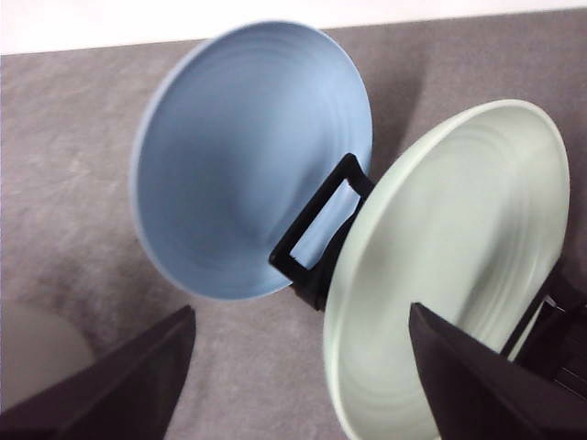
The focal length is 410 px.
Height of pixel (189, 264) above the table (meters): 0.11
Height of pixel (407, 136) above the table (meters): 0.00
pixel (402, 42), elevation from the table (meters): 0.00
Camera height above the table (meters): 0.34
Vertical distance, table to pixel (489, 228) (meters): 0.08
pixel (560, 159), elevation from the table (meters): 0.10
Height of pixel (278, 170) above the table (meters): 0.08
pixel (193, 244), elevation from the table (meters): 0.11
